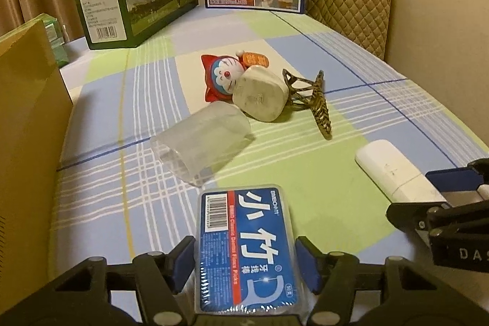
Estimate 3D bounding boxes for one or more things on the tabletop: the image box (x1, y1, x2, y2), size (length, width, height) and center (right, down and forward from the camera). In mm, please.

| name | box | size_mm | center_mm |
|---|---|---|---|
| translucent plastic cup | [150, 101, 251, 185] | [75, 49, 30] | [-36, -20, 224] |

